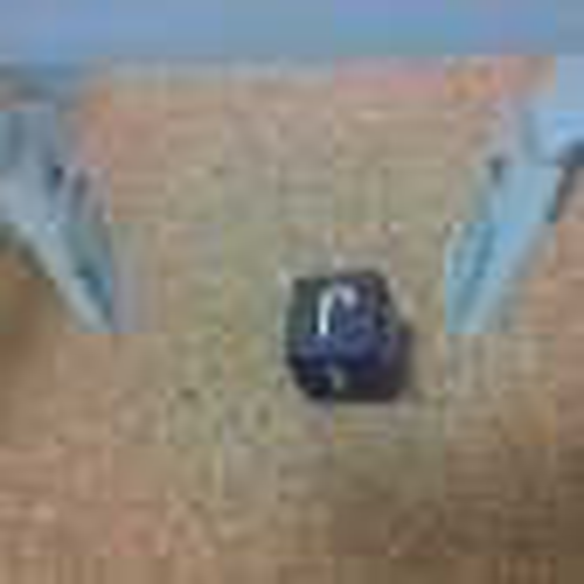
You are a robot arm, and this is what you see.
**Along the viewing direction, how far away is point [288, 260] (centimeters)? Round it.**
32 centimeters.

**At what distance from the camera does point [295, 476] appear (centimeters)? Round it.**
26 centimeters.

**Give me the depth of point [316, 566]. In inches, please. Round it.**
10 inches.

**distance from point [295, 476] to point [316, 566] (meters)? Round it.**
0.03 meters.

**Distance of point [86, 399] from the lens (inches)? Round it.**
12 inches.

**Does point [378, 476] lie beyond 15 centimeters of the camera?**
Yes.

